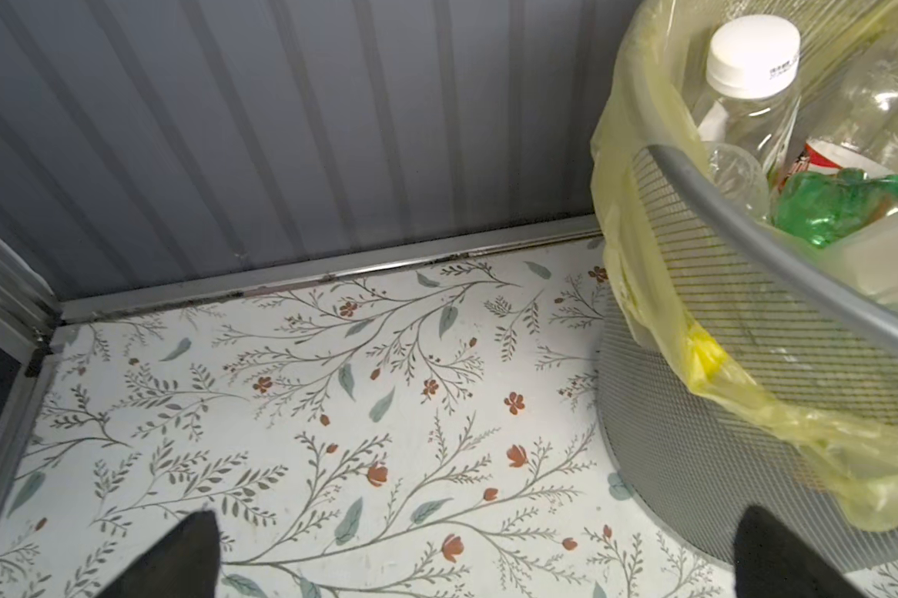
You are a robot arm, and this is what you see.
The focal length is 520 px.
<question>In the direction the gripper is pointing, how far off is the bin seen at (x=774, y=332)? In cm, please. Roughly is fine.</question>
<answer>7cm</answer>
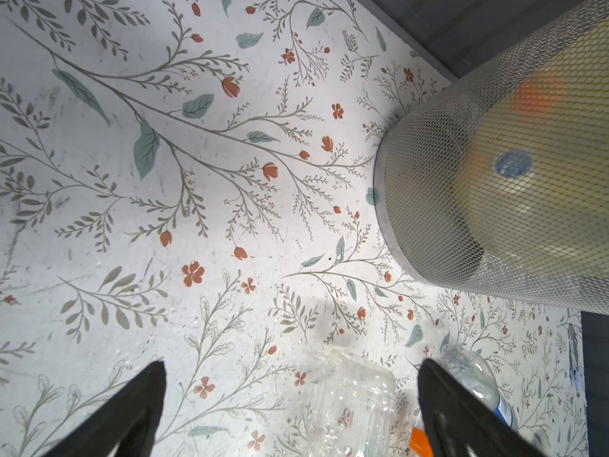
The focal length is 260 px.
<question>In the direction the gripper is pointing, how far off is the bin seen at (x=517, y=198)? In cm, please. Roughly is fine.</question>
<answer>12cm</answer>
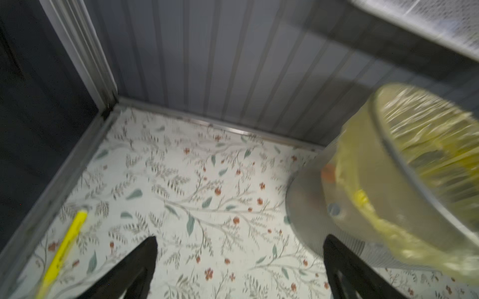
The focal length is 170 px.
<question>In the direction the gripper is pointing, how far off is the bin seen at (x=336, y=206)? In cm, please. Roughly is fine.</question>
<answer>16cm</answer>
